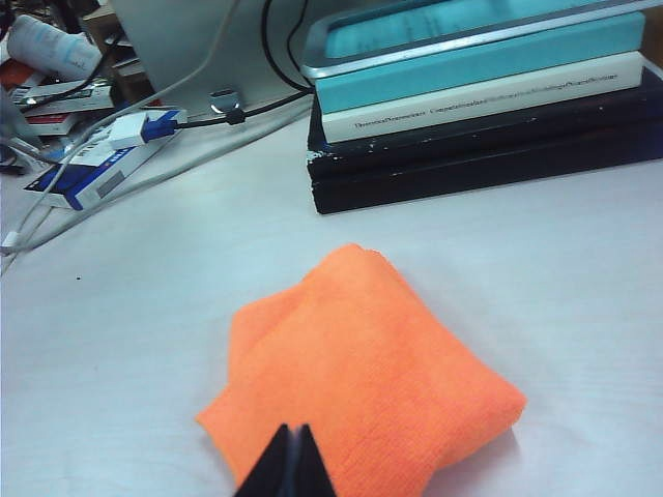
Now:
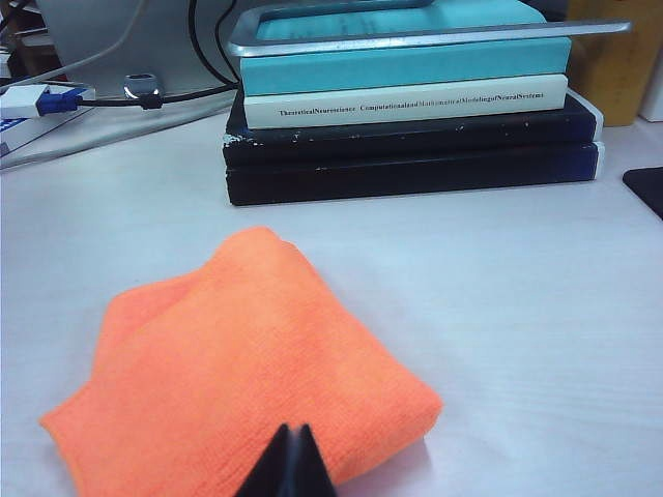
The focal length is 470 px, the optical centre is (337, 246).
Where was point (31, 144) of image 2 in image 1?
[141, 169]
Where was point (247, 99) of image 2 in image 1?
[324, 117]
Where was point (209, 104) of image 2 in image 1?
[287, 111]
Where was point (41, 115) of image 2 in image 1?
[146, 142]
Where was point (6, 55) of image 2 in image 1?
[107, 87]
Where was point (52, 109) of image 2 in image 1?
[154, 135]
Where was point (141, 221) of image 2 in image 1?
[244, 235]
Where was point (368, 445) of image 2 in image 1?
[461, 439]
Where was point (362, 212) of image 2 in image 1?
[439, 211]
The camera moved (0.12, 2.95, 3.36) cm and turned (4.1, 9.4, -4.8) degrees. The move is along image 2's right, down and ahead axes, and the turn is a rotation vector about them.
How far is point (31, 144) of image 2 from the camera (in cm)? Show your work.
In image 1: (141, 169)
Lens distortion: small
Without the rotation = (141, 169) rotated by (-4.1, -9.4, 4.8) degrees = (52, 177)
Disparity in y = 177 - 144 = 33 px
Pixels from centre = 177 - 246 = -69 px
Depth = (focal length * move down - pixels from centre * move ahead) / disparity = (470 * 2.95 - (-69) * 3.36) / 33 = (1386.5 - (-231.84)) / 33 = 1618.34 / 33 = 49.0 cm
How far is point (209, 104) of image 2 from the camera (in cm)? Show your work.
In image 1: (287, 111)
Lens distortion: small
Without the rotation = (287, 111) rotated by (-4.1, -9.4, 4.8) degrees = (219, 136)
Disparity in y = 136 - 104 = 32 px
Pixels from centre = 136 - 246 = -110 px
Depth = (focal length * move down - pixels from centre * move ahead) / disparity = (470 * 2.95 - (-110) * 3.36) / 32 = (1386.5 - (-369.6)) / 32 = 1756.1 / 32 = 54.9 cm
